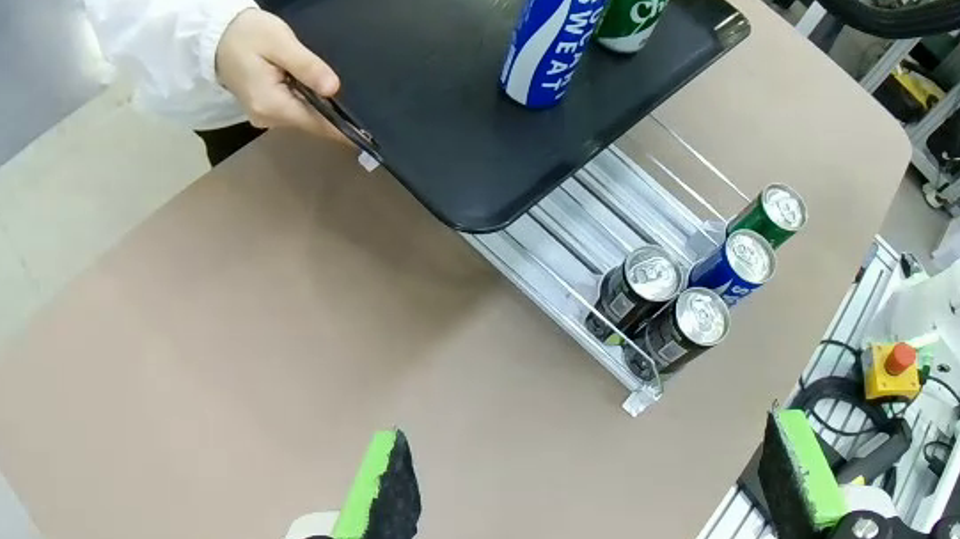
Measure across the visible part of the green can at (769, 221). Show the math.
Actual span ≈ 4.9 cm
Edges: (751, 203), (787, 240)
Span in pixels = √((787 − 751)² + (240 − 203)²) = 52 px
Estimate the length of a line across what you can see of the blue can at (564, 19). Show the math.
Actual span ≈ 5.1 cm
Edges: (524, 7), (593, 29)
Span in pixels = √((593 − 524)² + (29 − 7)²) = 72 px
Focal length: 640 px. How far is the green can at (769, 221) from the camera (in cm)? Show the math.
Distance from the camera = focal length × actual span / span in pixels = 640 × 4.9 / 52 = 60.3 cm
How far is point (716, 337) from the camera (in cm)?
51.4
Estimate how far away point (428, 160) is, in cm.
44.7
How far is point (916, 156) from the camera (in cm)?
212.3
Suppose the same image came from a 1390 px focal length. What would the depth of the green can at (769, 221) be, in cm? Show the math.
Distance from the camera = focal length × actual span / span in pixels = 1390 × 4.9 / 52 = 131.0 cm
